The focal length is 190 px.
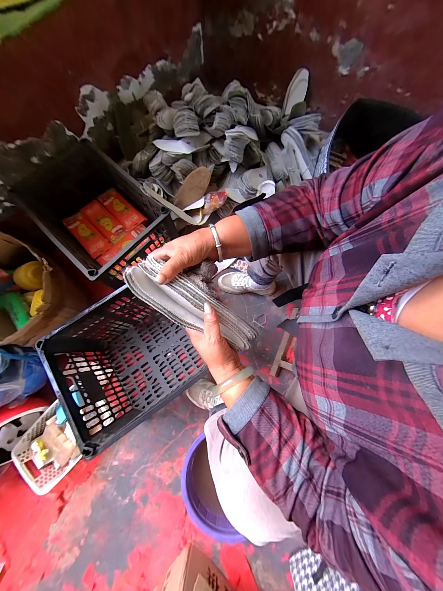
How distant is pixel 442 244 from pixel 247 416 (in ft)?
0.89

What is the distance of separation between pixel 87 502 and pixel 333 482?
90.7cm

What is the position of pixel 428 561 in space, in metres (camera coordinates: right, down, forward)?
(0.129, 0.165, 0.118)

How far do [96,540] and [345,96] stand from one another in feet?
6.56

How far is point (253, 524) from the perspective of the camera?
0.26 meters

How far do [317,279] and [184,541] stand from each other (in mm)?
937

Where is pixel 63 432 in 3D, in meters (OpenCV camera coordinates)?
(-0.542, 0.469, 0.653)

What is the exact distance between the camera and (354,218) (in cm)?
25.6

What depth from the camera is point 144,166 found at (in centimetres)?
74.0

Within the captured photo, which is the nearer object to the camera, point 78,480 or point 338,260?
point 338,260

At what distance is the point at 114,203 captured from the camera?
88.8 cm

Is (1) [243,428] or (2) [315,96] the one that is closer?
(1) [243,428]

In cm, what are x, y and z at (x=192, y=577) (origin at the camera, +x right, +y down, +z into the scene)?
(-8.3, 81.0, 54.7)

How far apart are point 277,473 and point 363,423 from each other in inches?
5.34

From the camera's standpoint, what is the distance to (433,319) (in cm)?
15.4

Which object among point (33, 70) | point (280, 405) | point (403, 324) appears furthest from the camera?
point (33, 70)

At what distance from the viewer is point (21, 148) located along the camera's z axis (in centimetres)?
66.2

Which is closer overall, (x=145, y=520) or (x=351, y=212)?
(x=351, y=212)

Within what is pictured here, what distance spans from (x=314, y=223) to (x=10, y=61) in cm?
98.0

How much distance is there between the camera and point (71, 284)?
29.49 inches

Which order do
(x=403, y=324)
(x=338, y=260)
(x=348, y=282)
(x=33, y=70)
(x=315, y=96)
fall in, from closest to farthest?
(x=403, y=324) < (x=348, y=282) < (x=338, y=260) < (x=33, y=70) < (x=315, y=96)

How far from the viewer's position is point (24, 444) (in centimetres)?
65.8

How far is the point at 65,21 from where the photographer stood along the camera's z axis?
630mm
